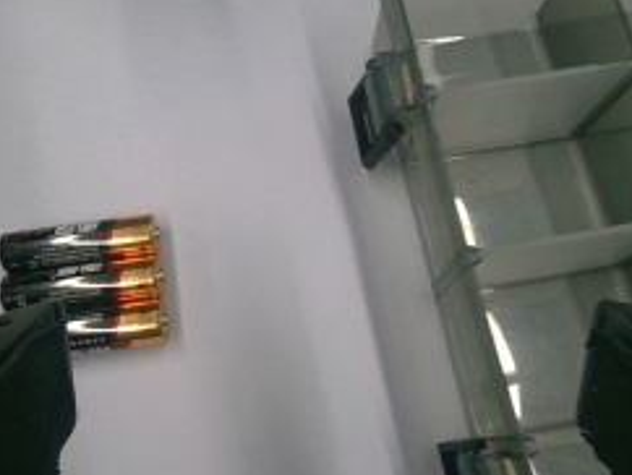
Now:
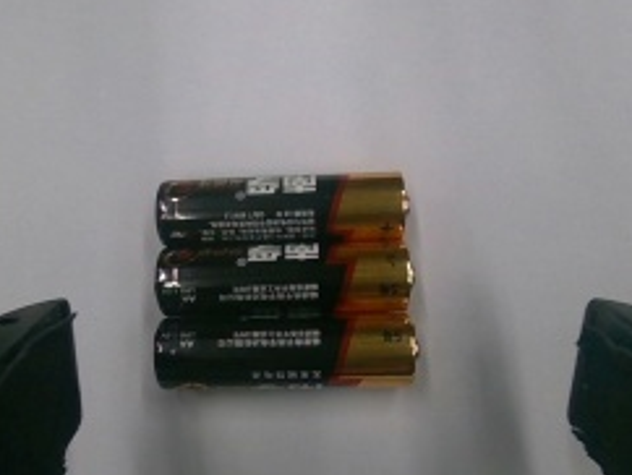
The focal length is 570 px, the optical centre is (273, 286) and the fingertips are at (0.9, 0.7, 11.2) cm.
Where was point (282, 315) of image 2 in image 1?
[80, 307]
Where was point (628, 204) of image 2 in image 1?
[301, 220]
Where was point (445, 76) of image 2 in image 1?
[188, 152]
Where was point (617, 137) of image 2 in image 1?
[293, 178]
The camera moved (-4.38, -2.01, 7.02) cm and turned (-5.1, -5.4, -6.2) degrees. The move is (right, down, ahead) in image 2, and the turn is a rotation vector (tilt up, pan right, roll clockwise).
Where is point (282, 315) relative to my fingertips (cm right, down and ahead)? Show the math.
Same point in image 1: (80, 307)
Lens distortion: small
With the camera's turn undone = (80, 307) rotated by (5.1, 5.4, 6.2) degrees = (139, 239)
Parallax in x = 139 - 282 = -143 px
Pixels from centre = 139 - 273 = -134 px
Depth = (focal length · move right - pixels from centre · move ahead) / parallax = (570 · (-4.38) - (-134) · 7.02) / (-143) = (-2496.6 - (-940.68)) / (-143) = -1555.92 / (-143) = 10.9 cm
Right of the camera = (x - centre x) · depth / focal length = (282 - 273) · 10.9 / 570 = 0.2 cm
Down from the camera = (y - centre y) · depth / focal length = (315 - 286) · 10.9 / 570 = 0.6 cm
Offset = (right, down, depth) - fingertips = (0.2, 0.6, 10.9) - (0.9, 0.7, 11.2) = (-0.7, -0.1, -0.3) cm
Between the fingers? yes
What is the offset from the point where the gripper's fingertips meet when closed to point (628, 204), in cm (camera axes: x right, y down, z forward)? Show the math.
Same point in image 1: (301, 220)
Lens distortion: small
With the camera's turn undone = (301, 220) rotated by (5.1, 5.4, 6.2) degrees = (366, 174)
Parallax in x = 366 - 628 = -262 px
Pixels from centre = 366 - 273 = 93 px
Depth = (focal length · move right - pixels from centre · move ahead) / parallax = (570 · (-4.38) - 93 · 7.02) / (-262) = (-2496.6 - 652.86) / (-262) = -3149.46 / (-262) = 12.0 cm
Right of the camera = (x - centre x) · depth / focal length = (628 - 273) · 12.0 / 570 = 7.5 cm
Down from the camera = (y - centre y) · depth / focal length = (204 - 286) · 12.0 / 570 = -1.7 cm
Offset = (right, down, depth) - fingertips = (7.5, -1.7, 12.0) - (0.9, 0.7, 11.2) = (6.6, -2.4, 0.8) cm
Between the fingers? no
